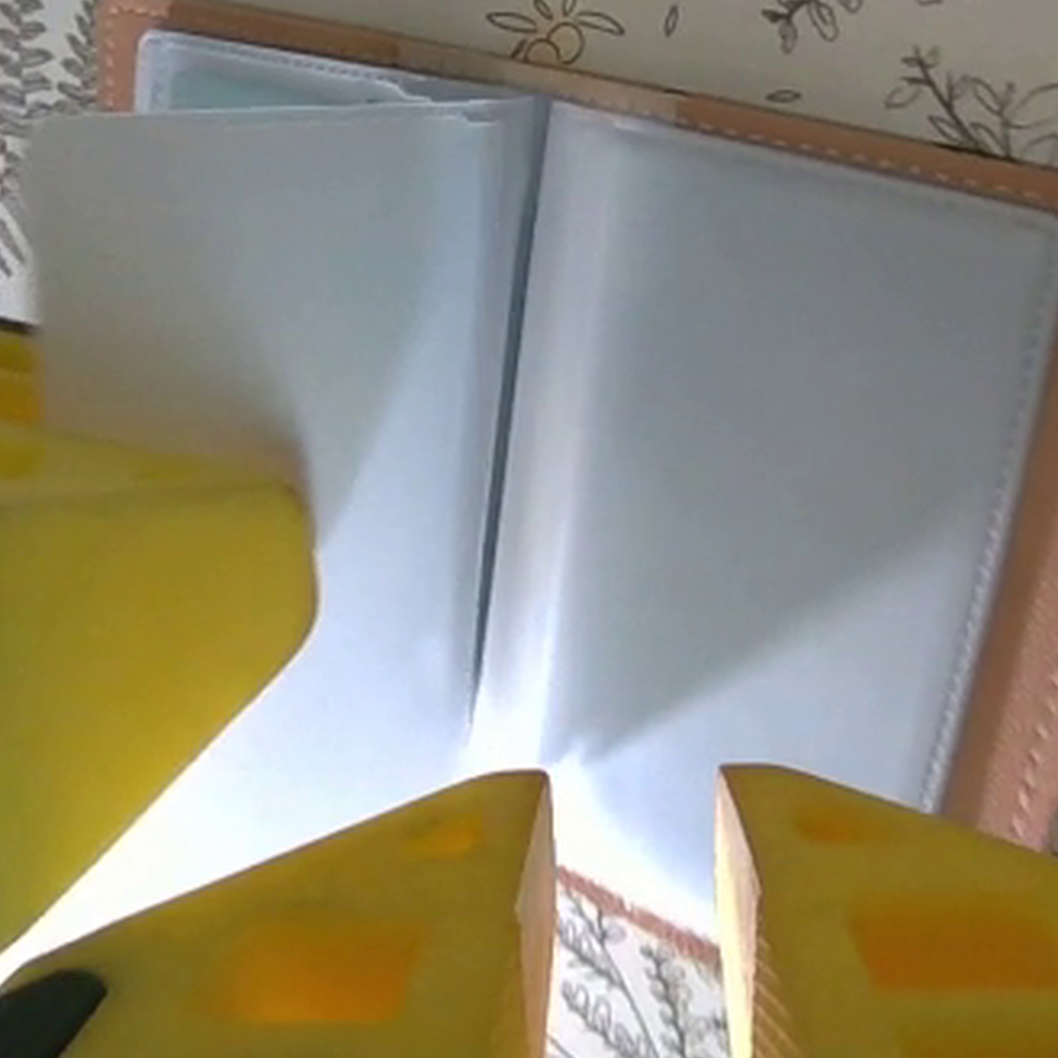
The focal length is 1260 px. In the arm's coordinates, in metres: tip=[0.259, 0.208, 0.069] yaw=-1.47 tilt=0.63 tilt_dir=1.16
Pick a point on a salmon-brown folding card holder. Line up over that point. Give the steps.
Salmon-brown folding card holder: at (721, 432)
Spot straight below the gripper: (883, 618)
Offset right in the image ≈ -0.019 m
Offset up in the image ≈ 0.019 m
Image right, in the arm's axes = (cos(yaw), sin(yaw)) = (cos(-1.47), sin(-1.47)) = (0.101, -0.995)
Image up, in the arm's axes = (-sin(yaw), cos(yaw)) = (0.995, 0.101)
Move = offset right × image right + offset up × image up = -0.019 × (0.101, -0.995) + 0.019 × (0.995, 0.101) = (0.017, 0.021) m
Goal = tip + move = (0.259, 0.208) + (0.017, 0.021) = (0.276, 0.229) m
Distance to move = √(0.017² + 0.021²) = 0.027 m
Lined up already (within 0.02 m)? 0.027 ≥ 0.02, so no
